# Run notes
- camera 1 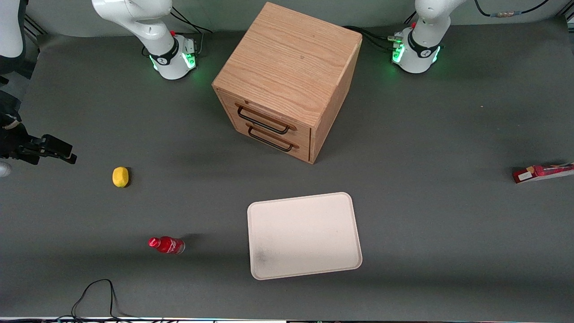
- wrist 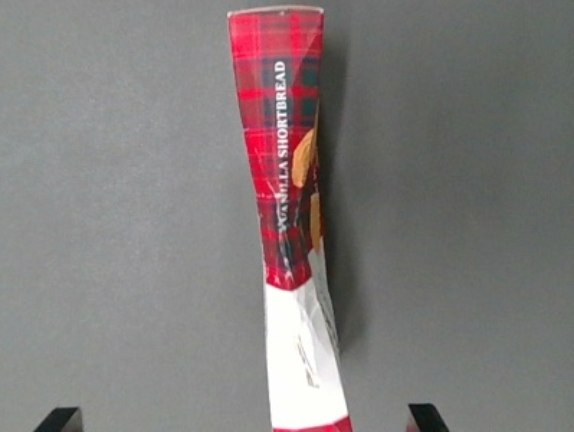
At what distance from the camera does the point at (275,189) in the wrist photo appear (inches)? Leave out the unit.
9.9

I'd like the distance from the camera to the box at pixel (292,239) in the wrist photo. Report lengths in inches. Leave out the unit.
10.1

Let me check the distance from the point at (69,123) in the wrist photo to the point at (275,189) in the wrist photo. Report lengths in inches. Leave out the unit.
6.4

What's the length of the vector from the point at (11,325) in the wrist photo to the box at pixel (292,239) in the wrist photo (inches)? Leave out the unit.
8.7

